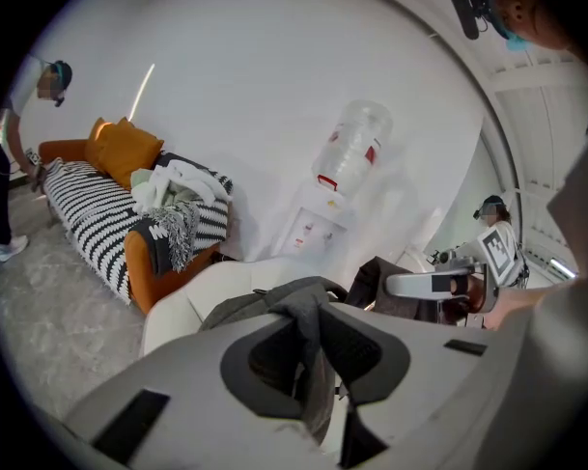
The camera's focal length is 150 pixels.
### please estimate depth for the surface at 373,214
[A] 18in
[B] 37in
B

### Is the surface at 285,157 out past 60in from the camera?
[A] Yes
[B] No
B

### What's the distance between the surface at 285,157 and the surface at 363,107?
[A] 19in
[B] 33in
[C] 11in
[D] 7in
A

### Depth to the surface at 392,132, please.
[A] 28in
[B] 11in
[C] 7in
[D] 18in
A

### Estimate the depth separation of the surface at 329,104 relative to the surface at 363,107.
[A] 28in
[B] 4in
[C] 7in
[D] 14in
C

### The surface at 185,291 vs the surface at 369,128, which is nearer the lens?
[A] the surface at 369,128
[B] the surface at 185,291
B

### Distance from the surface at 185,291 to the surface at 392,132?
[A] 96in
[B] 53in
B

